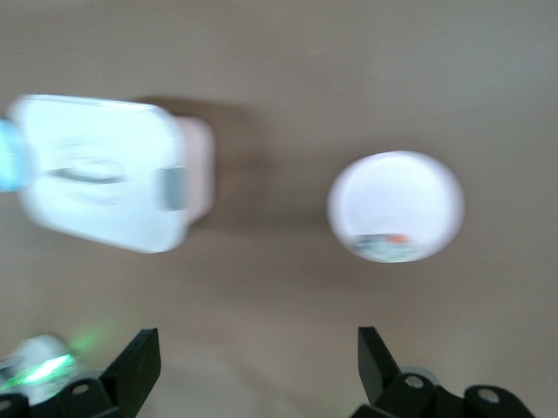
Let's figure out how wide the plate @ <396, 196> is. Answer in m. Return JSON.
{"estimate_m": 0.215}

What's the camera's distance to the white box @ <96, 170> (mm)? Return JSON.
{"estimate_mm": 549}

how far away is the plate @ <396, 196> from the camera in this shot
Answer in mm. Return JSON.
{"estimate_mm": 541}

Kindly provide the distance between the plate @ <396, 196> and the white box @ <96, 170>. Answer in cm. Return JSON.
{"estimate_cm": 48.9}

